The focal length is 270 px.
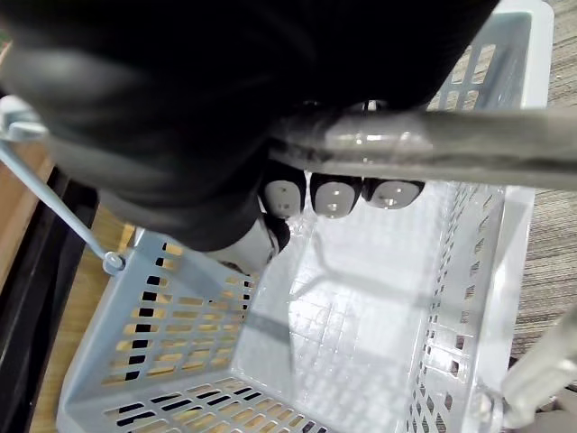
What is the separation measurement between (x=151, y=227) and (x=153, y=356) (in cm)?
25.1

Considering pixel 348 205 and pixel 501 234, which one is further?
pixel 501 234

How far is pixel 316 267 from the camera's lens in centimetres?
35.6

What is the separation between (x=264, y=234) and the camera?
0.332ft

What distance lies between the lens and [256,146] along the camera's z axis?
0.213 ft

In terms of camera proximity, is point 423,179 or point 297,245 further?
point 297,245

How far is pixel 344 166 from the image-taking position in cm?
6.8

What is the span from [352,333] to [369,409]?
77 mm

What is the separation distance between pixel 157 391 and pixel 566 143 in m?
0.323

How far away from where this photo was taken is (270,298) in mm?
366

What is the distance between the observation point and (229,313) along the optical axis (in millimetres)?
341

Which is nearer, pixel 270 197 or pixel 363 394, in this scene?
pixel 270 197

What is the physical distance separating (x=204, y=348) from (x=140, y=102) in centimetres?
32.6

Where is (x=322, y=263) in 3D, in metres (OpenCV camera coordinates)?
(0.053, 0.048, 0.354)

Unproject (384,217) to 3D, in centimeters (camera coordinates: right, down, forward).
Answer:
(13.0, -1.2, 34.3)

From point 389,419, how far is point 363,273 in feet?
0.497

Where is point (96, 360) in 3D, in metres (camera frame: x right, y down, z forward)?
(-0.157, 0.113, 0.230)

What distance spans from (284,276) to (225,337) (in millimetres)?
107

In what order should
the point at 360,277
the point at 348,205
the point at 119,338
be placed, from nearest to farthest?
the point at 348,205, the point at 119,338, the point at 360,277

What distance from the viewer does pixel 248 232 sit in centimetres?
8.9

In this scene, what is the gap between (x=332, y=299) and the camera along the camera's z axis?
1.108 ft

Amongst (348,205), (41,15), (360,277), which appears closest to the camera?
(41,15)

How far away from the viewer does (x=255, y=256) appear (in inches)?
4.16
